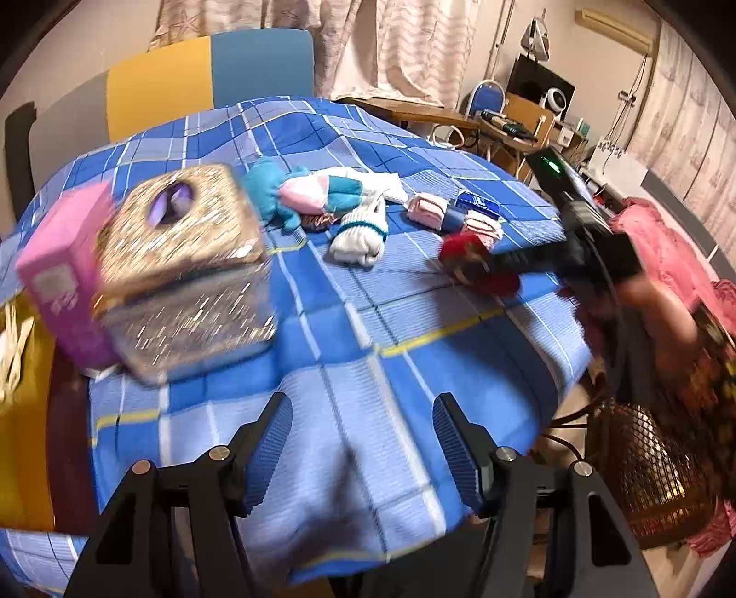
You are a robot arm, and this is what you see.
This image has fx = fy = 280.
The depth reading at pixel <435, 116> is 86cm.
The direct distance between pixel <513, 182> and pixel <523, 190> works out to 4cm.
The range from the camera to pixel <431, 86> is 103cm.
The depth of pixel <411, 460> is 17cm.
